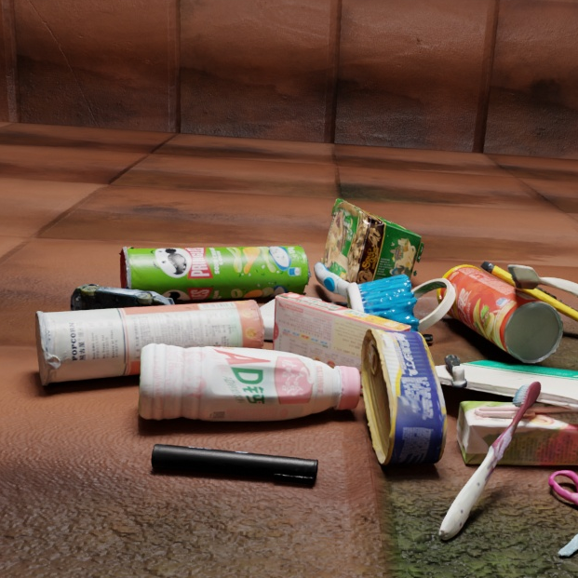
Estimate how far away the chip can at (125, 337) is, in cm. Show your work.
Opposite edges: (37, 349), (264, 336)
Real size across the view ≈ 22.8 cm
Size in pixels = √((264 - 37)² + (349 - 336)²) = 227 px
Focal length ≈ 850 px
Distance from the camera = focal length · real size / size in pixels = 850 · 22.8 / 227 = 85.4 cm
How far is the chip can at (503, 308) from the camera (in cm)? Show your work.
Opposite edges: (444, 277), (561, 339)
Real size across the view ≈ 15.6 cm
Size in pixels = √((561 - 444)² + (339 - 277)²) = 132 px
Distance from the camera = focal length · real size / size in pixels = 850 · 15.6 / 132 = 100.5 cm
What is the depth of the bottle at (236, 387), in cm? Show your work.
Opposite edges: (138, 382), (361, 389)
Real size across the view ≈ 20.2 cm
Size in pixels = √((361 - 138)² + (389 - 382)²) = 223 px
Distance from the camera = focal length · real size / size in pixels = 850 · 20.2 / 223 = 77.0 cm
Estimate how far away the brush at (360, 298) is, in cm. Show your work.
Opposite edges: (313, 268), (415, 303)
Real size across the view ≈ 13.4 cm
Size in pixels = √((415 - 313)² + (303 - 268)²) = 108 px
Distance from the camera = focal length · real size / size in pixels = 850 · 13.4 / 108 = 105.5 cm
